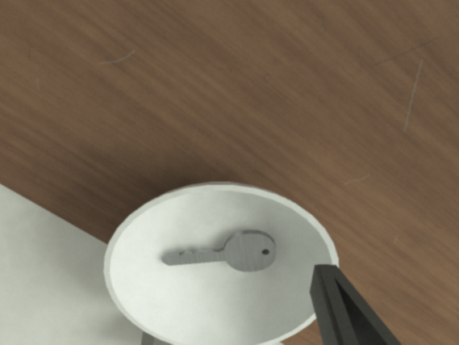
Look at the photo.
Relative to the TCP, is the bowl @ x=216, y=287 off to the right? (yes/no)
Yes.
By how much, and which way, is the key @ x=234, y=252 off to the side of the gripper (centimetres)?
Right 2.7cm.
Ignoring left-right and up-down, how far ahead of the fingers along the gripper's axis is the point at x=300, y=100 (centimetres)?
11.6cm.
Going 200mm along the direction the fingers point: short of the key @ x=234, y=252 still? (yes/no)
No.
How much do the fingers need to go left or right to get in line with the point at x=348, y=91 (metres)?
Right 0.073m.
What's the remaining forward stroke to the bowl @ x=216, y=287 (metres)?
0.113m.
